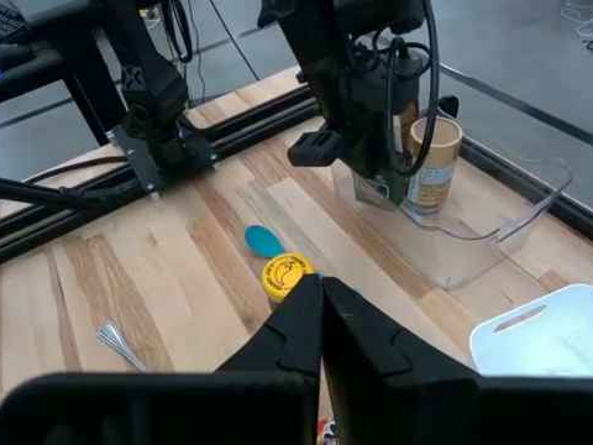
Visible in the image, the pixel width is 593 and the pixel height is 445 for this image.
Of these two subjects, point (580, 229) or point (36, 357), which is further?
point (580, 229)

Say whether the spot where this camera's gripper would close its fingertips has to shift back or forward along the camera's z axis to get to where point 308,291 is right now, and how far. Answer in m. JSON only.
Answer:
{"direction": "back", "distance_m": 0.018}

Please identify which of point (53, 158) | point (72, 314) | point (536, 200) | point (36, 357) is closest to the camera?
point (36, 357)

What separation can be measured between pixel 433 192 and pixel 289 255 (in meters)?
0.23

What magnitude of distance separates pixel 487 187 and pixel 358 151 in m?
0.23

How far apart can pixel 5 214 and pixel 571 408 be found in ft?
2.45

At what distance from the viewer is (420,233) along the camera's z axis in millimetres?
522

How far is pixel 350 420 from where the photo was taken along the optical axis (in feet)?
0.25

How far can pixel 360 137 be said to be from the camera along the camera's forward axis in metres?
0.43

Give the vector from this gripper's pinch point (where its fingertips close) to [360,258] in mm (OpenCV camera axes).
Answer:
(72, 26, 395)

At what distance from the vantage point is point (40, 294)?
512mm

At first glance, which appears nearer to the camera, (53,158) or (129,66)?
(129,66)

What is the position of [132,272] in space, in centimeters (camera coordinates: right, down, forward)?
(-21.7, 6.6, 52.3)

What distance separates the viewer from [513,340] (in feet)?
1.26

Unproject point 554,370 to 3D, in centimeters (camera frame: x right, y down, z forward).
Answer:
(24.9, 14.3, 39.1)

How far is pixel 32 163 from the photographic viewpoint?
87.78 inches

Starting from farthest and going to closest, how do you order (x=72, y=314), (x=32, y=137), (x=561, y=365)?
(x=32, y=137) > (x=72, y=314) > (x=561, y=365)

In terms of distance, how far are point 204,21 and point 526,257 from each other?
3.50 meters

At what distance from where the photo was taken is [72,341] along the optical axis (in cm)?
46.2

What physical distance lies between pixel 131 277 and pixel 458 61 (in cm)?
266.4

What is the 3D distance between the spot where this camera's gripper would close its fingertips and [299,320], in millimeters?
34

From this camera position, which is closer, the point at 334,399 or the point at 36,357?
the point at 334,399

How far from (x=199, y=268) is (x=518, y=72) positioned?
2594 millimetres

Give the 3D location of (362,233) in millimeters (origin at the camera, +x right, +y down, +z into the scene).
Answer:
(86, 14, 532)

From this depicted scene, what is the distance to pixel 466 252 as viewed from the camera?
0.49 m

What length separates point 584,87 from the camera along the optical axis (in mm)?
2270

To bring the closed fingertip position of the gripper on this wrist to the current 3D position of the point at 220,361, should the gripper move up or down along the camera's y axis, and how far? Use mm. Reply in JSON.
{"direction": "down", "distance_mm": 132}
